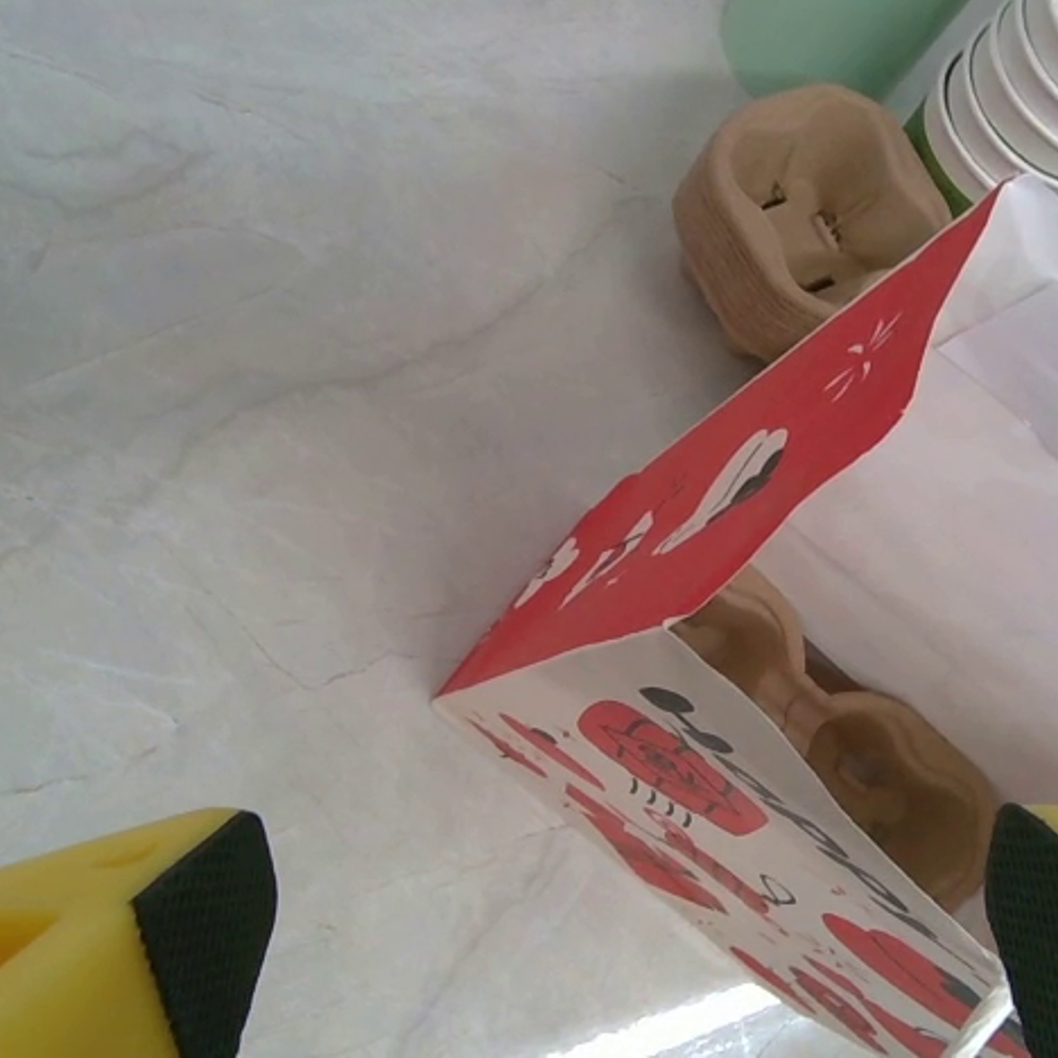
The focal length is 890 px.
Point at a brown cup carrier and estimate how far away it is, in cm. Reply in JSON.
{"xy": [808, 197], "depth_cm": 41.7}
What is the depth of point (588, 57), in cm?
46.0
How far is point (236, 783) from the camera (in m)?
0.332
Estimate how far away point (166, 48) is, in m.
0.392
